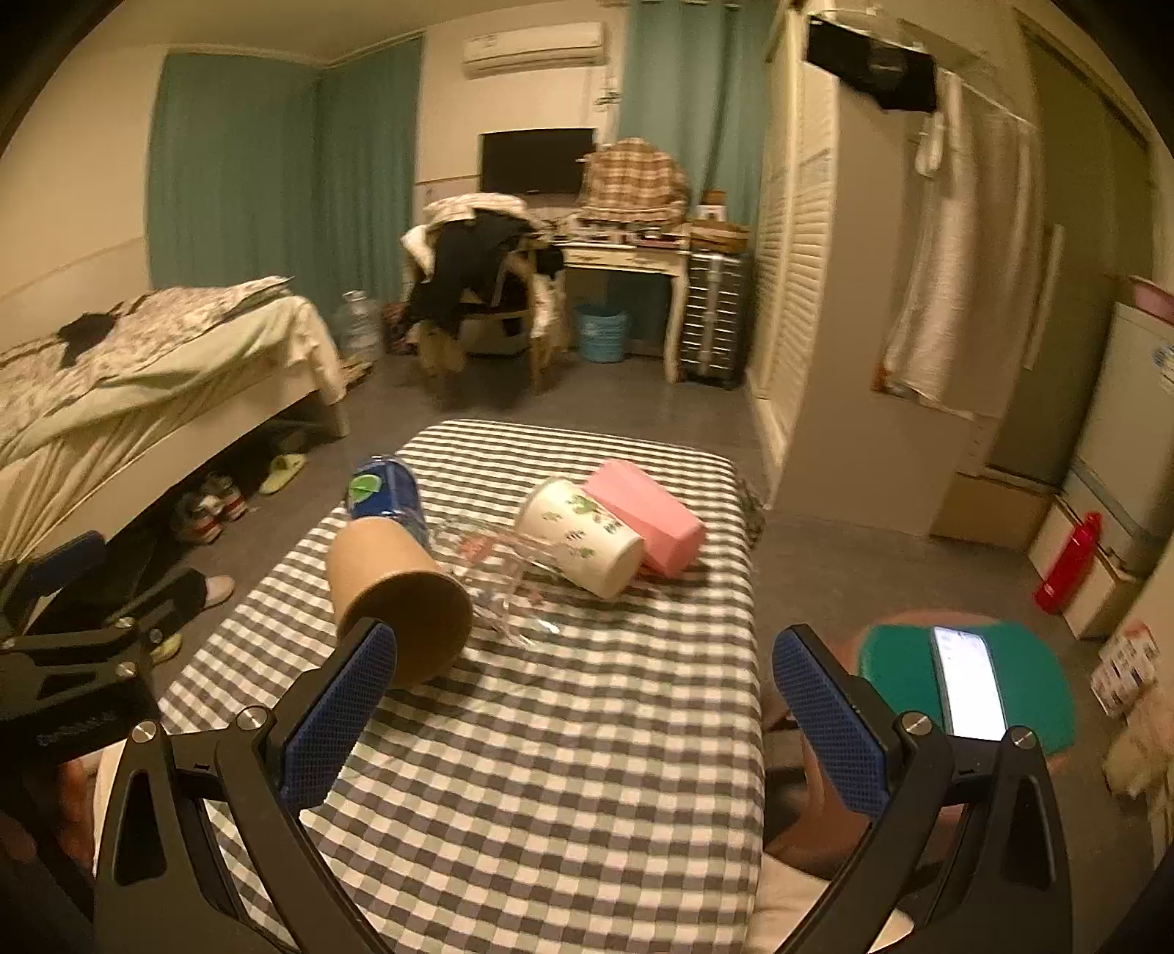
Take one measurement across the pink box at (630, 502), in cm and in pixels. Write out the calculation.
Real size: about 10.6 cm
Edge pixels: (596, 470), (692, 560)
Apparent size = sqrt((692 - 596)^2 + (560 - 470)^2) = 132 px
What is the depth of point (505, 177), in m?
2.270
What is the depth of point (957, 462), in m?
1.075
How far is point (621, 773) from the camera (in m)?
0.211
